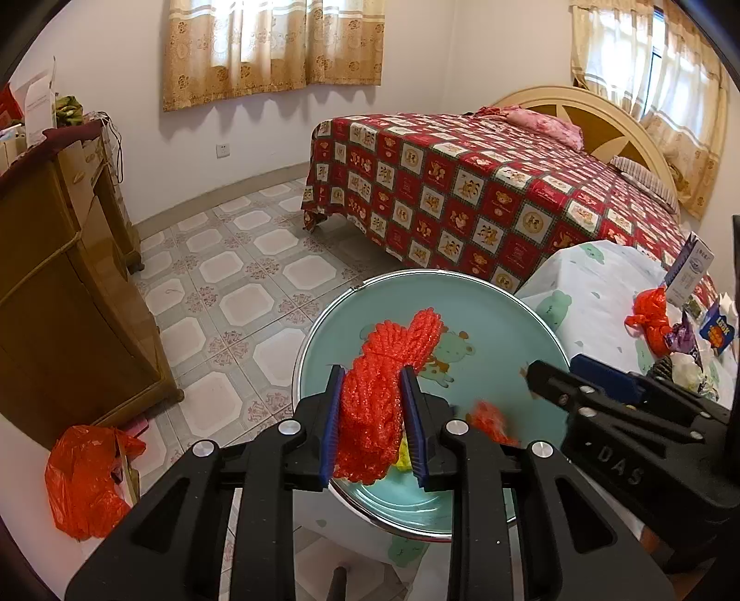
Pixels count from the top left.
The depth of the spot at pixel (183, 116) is 41.8 inches.
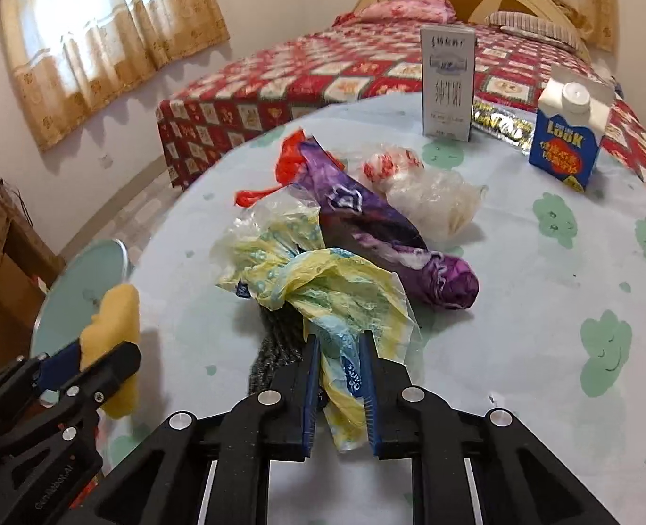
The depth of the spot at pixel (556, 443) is 3.7 inches.
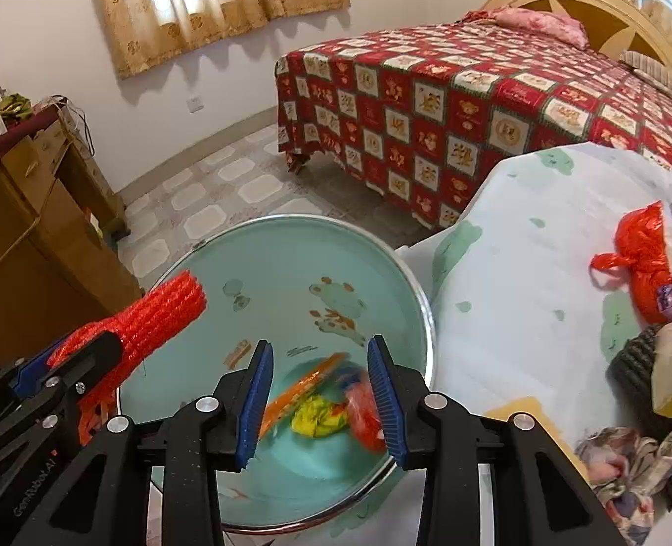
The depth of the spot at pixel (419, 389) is 3.4 inches.
